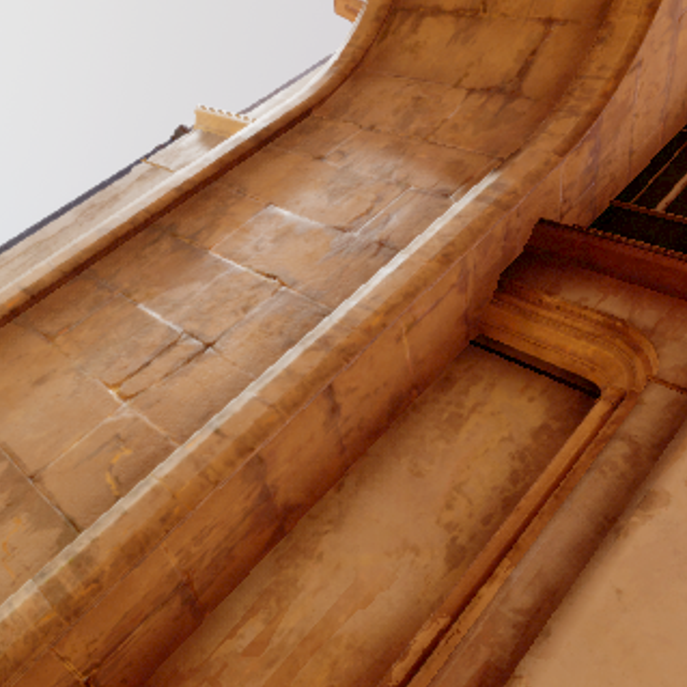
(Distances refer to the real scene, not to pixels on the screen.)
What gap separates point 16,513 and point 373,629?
80.0 inches

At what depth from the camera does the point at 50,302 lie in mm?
5002

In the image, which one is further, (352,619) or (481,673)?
(352,619)

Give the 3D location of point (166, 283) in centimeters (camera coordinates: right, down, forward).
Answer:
(-132, -45, 494)

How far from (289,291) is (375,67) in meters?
3.13

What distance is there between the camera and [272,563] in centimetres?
414

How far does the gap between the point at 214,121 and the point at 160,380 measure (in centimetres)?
385

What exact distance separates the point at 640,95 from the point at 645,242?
120 cm

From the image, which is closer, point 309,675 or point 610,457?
point 309,675

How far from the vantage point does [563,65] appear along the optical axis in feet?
18.6

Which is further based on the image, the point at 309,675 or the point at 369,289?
the point at 369,289

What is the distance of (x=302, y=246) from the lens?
16.3ft

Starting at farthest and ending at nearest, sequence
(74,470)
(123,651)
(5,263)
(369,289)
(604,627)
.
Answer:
1. (5,263)
2. (369,289)
3. (74,470)
4. (123,651)
5. (604,627)

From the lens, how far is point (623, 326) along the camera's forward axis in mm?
4622

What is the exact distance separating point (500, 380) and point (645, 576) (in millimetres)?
1765

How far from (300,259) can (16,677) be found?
3.03 meters

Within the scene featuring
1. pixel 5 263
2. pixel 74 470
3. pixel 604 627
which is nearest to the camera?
pixel 604 627

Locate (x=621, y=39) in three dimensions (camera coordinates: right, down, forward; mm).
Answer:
(2073, -2319, 5380)

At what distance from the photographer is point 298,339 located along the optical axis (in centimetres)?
429

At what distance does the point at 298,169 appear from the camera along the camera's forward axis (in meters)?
5.79

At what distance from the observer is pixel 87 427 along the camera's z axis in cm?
403

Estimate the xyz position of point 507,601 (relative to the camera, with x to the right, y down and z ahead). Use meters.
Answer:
(0.75, 1.22, 3.44)

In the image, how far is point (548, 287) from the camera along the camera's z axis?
16.2ft
